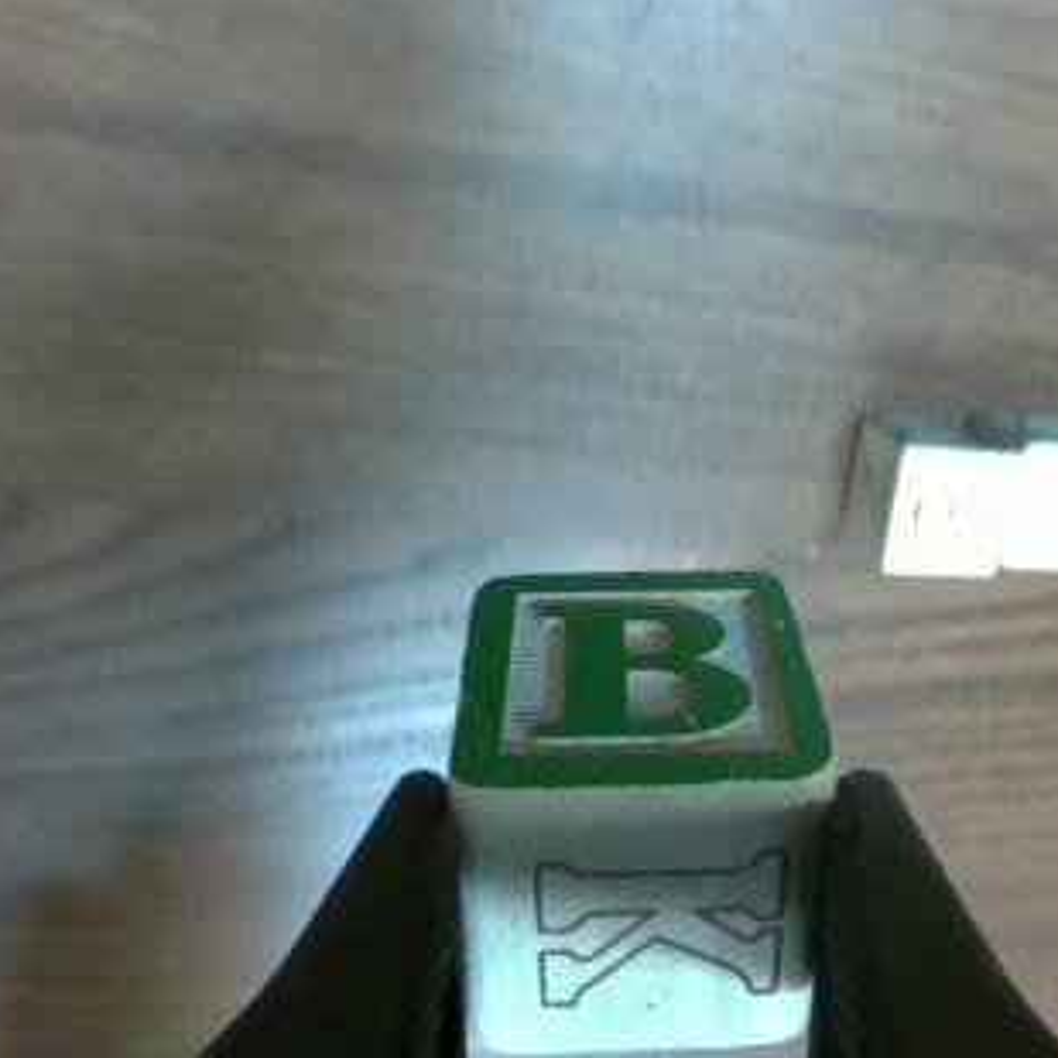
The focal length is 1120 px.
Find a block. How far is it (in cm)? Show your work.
Pixel: (638, 737)
Edge pixels: (457, 816), (823, 809)
Apparent size = √((823 - 457)² + (816 - 809)²) = 366 px
Physical size ≈ 2.8 cm
Distance from the camera = focal length × physical size / apparent size = 1120 × 2.8 / 366 = 8.6 cm
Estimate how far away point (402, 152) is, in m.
0.249
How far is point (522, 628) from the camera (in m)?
0.101
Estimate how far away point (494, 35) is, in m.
0.244
